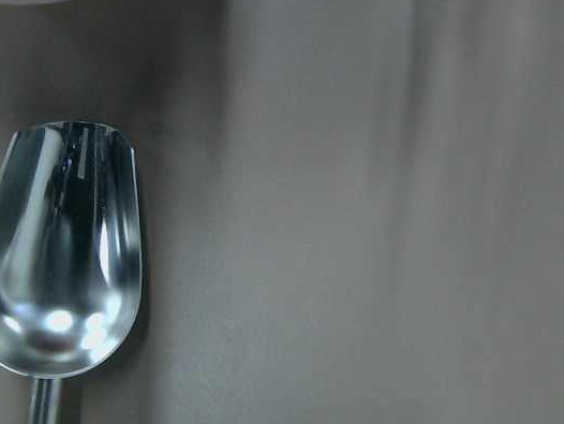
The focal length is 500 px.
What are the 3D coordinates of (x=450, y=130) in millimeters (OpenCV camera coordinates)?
(107, -52, 321)

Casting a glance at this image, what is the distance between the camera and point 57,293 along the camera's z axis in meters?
0.29

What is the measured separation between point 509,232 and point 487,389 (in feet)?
0.36

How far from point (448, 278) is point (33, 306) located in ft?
0.85

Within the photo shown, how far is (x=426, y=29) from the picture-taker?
0.31m

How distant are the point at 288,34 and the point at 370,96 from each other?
0.208 feet

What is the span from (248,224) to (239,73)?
0.10 metres

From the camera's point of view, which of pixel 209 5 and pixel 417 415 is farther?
pixel 417 415

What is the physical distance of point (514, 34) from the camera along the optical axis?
31.7cm

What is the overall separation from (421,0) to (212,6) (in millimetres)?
129

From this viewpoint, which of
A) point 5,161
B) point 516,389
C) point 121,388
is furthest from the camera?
point 516,389

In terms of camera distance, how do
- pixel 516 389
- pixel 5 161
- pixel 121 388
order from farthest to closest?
pixel 516 389
pixel 121 388
pixel 5 161

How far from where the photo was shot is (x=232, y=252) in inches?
12.60

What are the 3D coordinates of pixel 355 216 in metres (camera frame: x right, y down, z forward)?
(0.047, 0.003, 0.323)

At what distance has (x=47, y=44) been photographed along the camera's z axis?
296 mm

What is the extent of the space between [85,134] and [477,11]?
0.830ft

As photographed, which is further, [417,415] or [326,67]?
[417,415]

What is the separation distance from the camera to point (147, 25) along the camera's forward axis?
29.9cm

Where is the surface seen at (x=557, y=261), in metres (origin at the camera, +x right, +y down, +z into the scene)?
(0.183, 0.033, 0.337)

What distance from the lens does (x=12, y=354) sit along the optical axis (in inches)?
10.79

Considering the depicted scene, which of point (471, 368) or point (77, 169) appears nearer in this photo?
point (77, 169)

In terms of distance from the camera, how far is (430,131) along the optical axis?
0.32 metres

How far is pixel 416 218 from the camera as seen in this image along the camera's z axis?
0.33 metres
